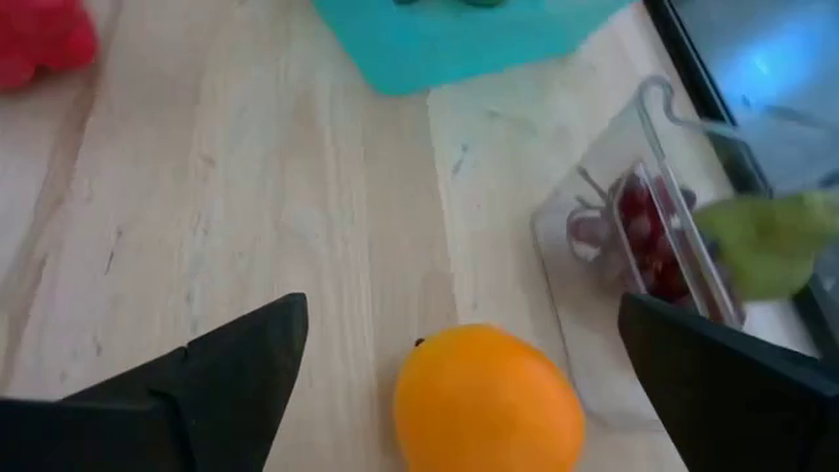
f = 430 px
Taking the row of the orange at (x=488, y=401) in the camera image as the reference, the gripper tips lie above it.
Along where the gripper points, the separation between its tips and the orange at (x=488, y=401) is 3cm.
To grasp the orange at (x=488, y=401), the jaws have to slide right.
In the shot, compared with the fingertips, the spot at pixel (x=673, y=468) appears lower.
